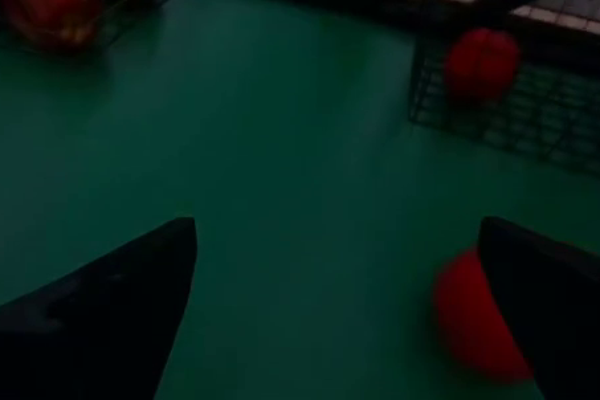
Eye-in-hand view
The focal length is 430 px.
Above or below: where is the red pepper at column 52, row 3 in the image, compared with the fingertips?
above

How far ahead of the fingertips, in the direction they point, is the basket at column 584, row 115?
33.3 centimetres

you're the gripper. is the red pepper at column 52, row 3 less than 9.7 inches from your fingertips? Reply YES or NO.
NO

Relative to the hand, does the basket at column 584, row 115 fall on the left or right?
right

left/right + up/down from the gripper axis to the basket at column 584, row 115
27.8 centimetres to the right / 4.6 centimetres down

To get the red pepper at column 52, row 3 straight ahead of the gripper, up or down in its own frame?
up

